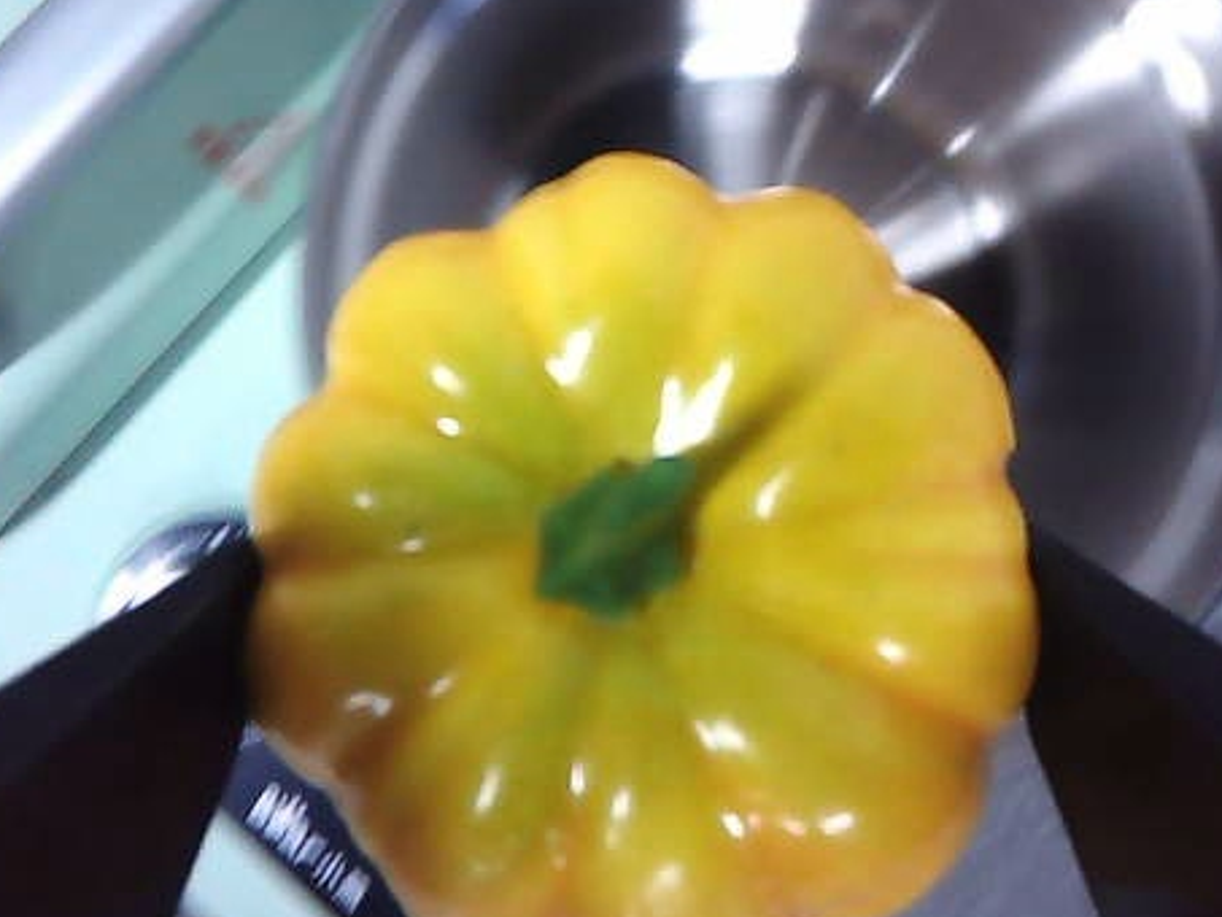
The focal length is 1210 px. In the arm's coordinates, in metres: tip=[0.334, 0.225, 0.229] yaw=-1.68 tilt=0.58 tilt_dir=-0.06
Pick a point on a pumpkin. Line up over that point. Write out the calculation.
Pumpkin: at (654, 573)
Going straight down, the gripper lands at: (641, 577)
Gap right in the image ≈ 0.001 m
Gap up in the image ≈ 0.000 m
Image right, in the arm's axes = (cos(yaw), sin(yaw)) = (cos(-1.68), sin(-1.68)) = (-0.109, -0.994)
Image up, in the arm's axes = (-sin(yaw), cos(yaw)) = (0.994, -0.109)
Move = gap right · image right + gap up · image up = 0.001 · (-0.109, -0.994) + 0.000 · (0.994, -0.109) = (0.000, -0.001) m
Goal = tip + move = (0.334, 0.225) + (0.000, -0.001) = (0.334, 0.224) m
Length of the move = √(0.000² + (-0.001)²) = 0.001 m
Lined up already (within 0.02 m)? 0.001 < 0.02, so yes
